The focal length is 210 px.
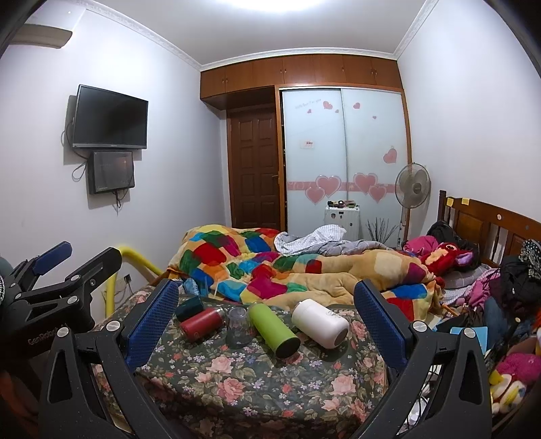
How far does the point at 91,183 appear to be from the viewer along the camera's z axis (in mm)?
1032

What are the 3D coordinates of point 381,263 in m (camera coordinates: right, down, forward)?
(0.499, 0.172, 0.774)

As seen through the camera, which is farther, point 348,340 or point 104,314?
point 104,314

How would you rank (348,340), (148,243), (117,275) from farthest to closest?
1. (148,243)
2. (117,275)
3. (348,340)

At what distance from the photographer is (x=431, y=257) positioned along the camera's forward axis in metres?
0.887

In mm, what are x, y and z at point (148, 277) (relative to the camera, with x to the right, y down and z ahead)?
(-1055, 495, 1663)

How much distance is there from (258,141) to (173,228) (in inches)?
69.93

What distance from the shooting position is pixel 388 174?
205.6cm

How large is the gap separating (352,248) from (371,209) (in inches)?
58.10

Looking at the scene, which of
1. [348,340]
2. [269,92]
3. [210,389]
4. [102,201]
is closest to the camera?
[210,389]

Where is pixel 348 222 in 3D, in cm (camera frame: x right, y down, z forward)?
(84.1, -1.0, 197.6)

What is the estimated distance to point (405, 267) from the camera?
73.4cm

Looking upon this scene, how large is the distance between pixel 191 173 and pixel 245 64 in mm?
1601

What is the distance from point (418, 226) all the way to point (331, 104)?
169.2 cm

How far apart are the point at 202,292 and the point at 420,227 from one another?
7.150 feet

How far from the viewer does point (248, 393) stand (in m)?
0.324

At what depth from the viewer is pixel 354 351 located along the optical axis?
410mm

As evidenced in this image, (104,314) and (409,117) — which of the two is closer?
(104,314)

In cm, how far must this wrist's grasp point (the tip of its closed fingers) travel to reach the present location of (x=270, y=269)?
88.6

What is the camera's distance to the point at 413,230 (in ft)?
6.476

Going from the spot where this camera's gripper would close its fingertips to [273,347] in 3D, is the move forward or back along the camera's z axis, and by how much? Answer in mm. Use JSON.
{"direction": "forward", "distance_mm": 281}

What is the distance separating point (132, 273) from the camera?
147.7 centimetres

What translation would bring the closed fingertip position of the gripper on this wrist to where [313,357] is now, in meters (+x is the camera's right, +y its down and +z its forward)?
(0.115, 0.280, 0.282)

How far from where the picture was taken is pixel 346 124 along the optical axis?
6.765 ft

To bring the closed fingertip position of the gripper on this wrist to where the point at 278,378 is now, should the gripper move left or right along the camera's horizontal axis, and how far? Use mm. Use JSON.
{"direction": "right", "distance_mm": 30}

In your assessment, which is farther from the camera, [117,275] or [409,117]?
[409,117]

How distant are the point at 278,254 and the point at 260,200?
80.93 inches
